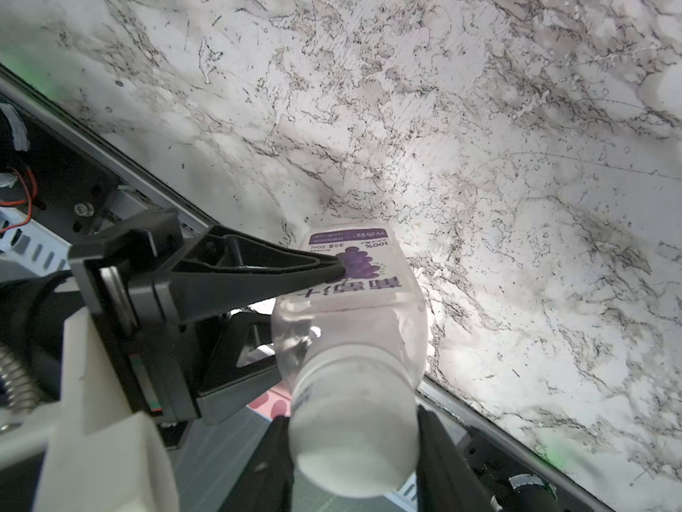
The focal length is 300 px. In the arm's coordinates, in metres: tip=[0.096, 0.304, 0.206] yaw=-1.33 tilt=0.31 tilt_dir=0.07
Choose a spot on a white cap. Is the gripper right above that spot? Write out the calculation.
White cap: pixel (353, 422)
Going straight down, the gripper lands at: (364, 434)
Error right in the picture ≈ -0.004 m
Error up in the picture ≈ 0.013 m
Picture right, in the arm's axes = (cos(yaw), sin(yaw)) = (cos(-1.33), sin(-1.33)) = (0.238, -0.971)
Picture up, in the arm's axes = (-sin(yaw), cos(yaw)) = (0.971, 0.238)
Move = error right × picture right + error up × picture up = -0.004 × (0.238, -0.971) + 0.013 × (0.971, 0.238) = (0.012, 0.007) m
New position = tip + move = (0.096, 0.304) + (0.012, 0.007) = (0.108, 0.311) m
Length of the move = √(0.012² + 0.007²) = 0.014 m
Lined up (within 0.02 m)? 0.014 < 0.02, so yes
